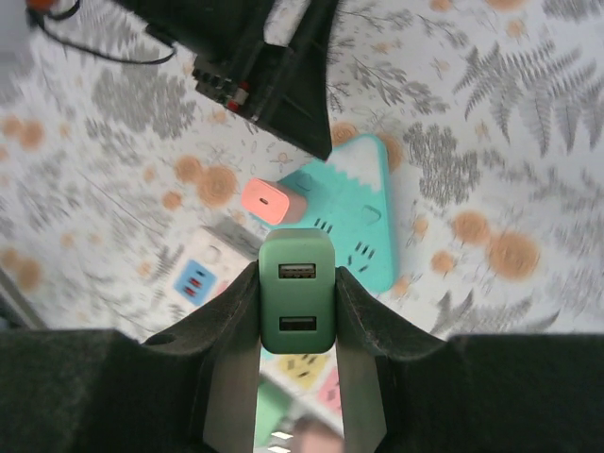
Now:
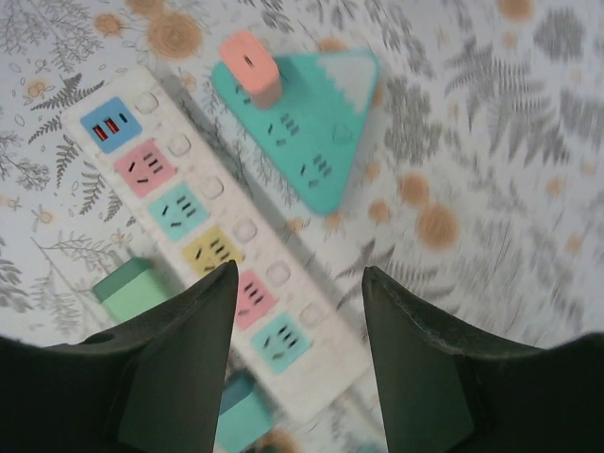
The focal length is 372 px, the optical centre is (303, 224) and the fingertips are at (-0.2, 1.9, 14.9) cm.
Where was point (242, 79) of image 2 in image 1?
[264, 217]
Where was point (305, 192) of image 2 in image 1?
[360, 278]
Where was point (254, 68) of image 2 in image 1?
[269, 204]
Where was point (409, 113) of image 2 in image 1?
[435, 155]
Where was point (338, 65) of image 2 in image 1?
[344, 157]
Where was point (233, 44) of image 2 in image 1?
[248, 193]
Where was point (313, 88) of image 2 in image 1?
[330, 186]
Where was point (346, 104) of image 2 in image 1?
[364, 187]
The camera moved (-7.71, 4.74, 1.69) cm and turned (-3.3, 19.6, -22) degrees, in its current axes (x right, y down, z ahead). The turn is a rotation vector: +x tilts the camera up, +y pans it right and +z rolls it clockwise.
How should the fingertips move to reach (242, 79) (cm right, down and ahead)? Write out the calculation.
Match in image 1: (264, 217)
Lens distortion: small
Without the rotation = (264, 217) rotated by (3.3, -19.6, 22) degrees = (139, 152)
Parallax in x = 139 - 242 = -103 px
Pixels from centre = 139 - 303 = -164 px
Depth = (focal length * move right - pixels from centre * move ahead) / parallax = (372 * (-7.71) - (-164) * 1.69) / (-103) = (-2868.12 - (-277.16)) / (-103) = -2590.96 / (-103) = 25.2 cm
Right of the camera = (x - centre x) * depth / focal length = (242 - 303) * 25.2 / 372 = -4.1 cm
Down from the camera = (y - centre y) * depth / focal length = (79 - 224) * 25.2 / 372 = -9.8 cm
From the fingertips = (right, down, depth) - fingertips = (-4.1, -9.8, 25.2) - (-0.2, 1.9, 14.9) = (-3.9, -11.7, 10.3) cm
Is that point where the fingertips would close? no
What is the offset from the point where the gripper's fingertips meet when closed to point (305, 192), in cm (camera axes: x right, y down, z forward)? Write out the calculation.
Match in image 1: (360, 278)
Lens distortion: small
Without the rotation = (360, 278) rotated by (3.3, -19.6, 22) degrees = (214, 250)
Parallax in x = 214 - 305 = -91 px
Pixels from centre = 214 - 303 = -89 px
Depth = (focal length * move right - pixels from centre * move ahead) / parallax = (372 * (-7.71) - (-89) * 1.69) / (-91) = (-2868.12 - (-150.41)) / (-91) = -2717.71 / (-91) = 29.9 cm
Right of the camera = (x - centre x) * depth / focal length = (305 - 303) * 29.9 / 372 = 0.2 cm
Down from the camera = (y - centre y) * depth / focal length = (192 - 224) * 29.9 / 372 = -2.6 cm
From the fingertips = (right, down, depth) - fingertips = (0.2, -2.6, 29.9) - (-0.2, 1.9, 14.9) = (0.4, -4.5, 15.0) cm
Is that point where the fingertips would close? no
